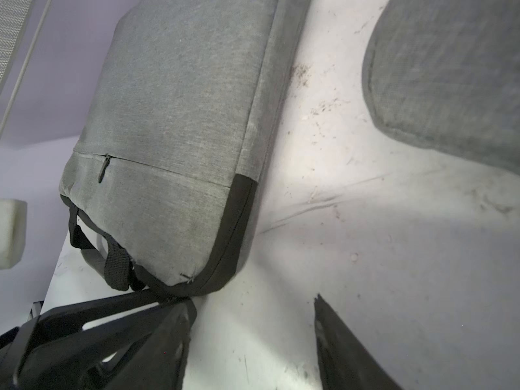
Query: In this picture, the grey fabric at (x=463, y=64) is left of the gripper or right?
Result: right
Query: Left or right: where is the black handle strap relative to the jaws?
Result: left
Query: Say whether I should move up or down, in my camera's view, to point at the grey fabric at (x=463, y=64).
Result: up
Query: Would the hand remain short of the black handle strap following a 0.13 m forward move along its axis? True or false?
Result: false
Query: Please estimate how far the grey fabric at (x=463, y=64) lies ahead of the gripper tips along its pointing axis. Answer in m. A rough figure will do.
Result: 0.02 m
